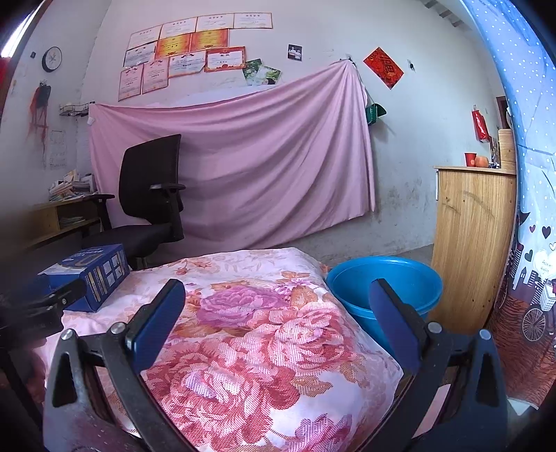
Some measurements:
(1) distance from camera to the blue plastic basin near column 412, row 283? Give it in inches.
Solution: 17.2 inches
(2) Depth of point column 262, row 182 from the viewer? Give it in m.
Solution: 1.246 metres
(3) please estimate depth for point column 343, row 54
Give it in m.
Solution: 1.195 metres
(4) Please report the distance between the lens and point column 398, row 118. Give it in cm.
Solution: 135.7 centimetres
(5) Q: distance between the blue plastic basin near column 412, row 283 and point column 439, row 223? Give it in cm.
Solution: 49.3 centimetres
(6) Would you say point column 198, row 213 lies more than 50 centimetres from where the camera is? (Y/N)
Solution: Y
